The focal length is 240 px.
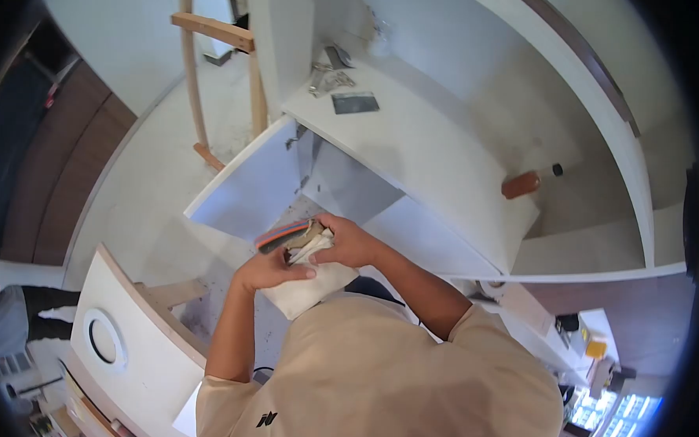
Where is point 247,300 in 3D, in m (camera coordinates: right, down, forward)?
(-0.167, 0.136, 0.360)

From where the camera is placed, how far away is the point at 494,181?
0.601 meters

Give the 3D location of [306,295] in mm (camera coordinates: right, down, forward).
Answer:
(-79, 142, 425)

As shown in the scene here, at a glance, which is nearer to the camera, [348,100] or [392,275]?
[392,275]

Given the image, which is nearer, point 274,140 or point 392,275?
point 392,275

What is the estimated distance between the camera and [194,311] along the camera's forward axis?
1157 millimetres

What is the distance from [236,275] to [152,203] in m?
1.309

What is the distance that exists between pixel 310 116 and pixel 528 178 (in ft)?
1.955

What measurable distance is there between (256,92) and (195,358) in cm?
75.8

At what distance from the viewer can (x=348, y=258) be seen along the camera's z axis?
0.385 m

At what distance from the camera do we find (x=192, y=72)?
676mm

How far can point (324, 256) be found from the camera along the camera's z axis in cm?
39.8

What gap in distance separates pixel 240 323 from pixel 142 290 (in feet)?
2.218

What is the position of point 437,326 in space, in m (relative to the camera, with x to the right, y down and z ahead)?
(0.158, 0.188, 0.376)

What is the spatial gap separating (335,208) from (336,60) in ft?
2.657

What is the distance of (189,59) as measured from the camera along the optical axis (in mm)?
629

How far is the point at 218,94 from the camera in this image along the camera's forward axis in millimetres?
1429

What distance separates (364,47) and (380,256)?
643mm

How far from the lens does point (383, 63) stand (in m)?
0.597

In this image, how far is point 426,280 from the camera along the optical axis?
384 millimetres
